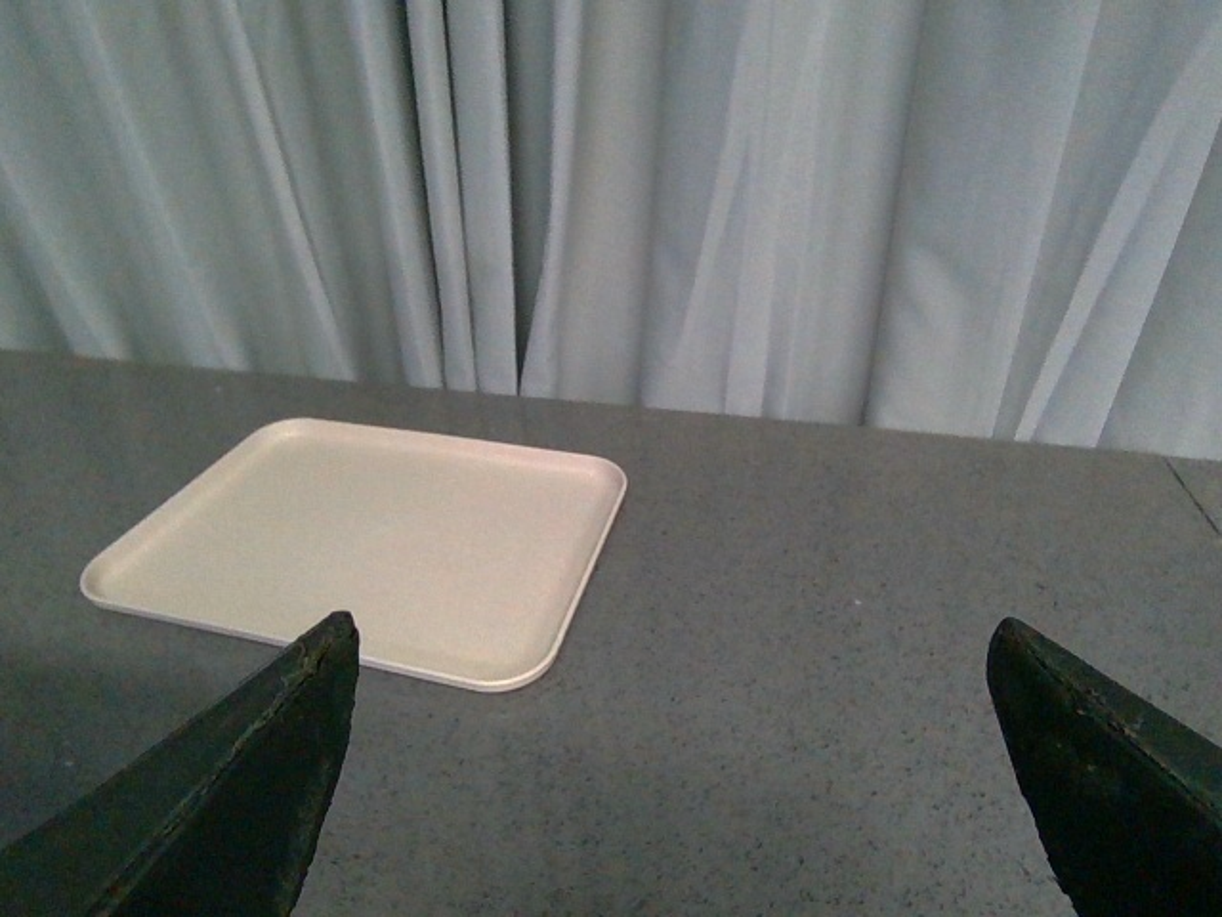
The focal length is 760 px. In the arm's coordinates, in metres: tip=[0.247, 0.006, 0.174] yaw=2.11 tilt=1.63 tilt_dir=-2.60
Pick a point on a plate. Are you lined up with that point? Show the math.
Plate: pixel (373, 545)
Going straight down, the gripper lands: below the image
Gap right in the image: about -0.172 m
Gap up in the image: about 0.349 m
Image right, in the arm's axes = (cos(yaw), sin(yaw)) = (cos(2.11), sin(2.11)) = (-0.513, 0.858)
Image up, in the arm's axes = (-sin(yaw), cos(yaw)) = (-0.858, -0.513)
Move = gap right * image right + gap up * image up = -0.172 * (-0.513, 0.858) + 0.349 * (-0.858, -0.513) = (-0.211, -0.327) m
Goal = tip + move = (0.247, 0.006) + (-0.211, -0.327) = (0.036, -0.321) m
Distance to move = sqrt((-0.211)^2 + (-0.327)^2) = 0.389 m
Lined up (within 0.02 m)? 0.389 >= 0.02, so no
